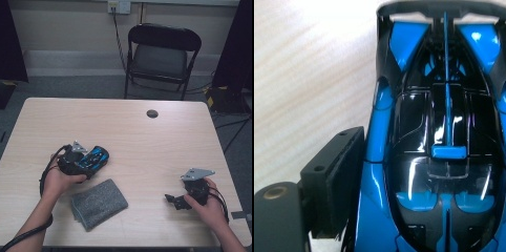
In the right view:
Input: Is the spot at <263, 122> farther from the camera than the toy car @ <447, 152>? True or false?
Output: true
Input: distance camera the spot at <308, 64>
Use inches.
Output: About 5.9 in.
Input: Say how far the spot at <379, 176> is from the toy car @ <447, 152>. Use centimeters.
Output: Around 2.5 cm, point to point.
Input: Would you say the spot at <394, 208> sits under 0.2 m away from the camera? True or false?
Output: true
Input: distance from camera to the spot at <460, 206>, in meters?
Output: Depth: 0.073 m.
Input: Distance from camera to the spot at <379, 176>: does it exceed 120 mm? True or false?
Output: false
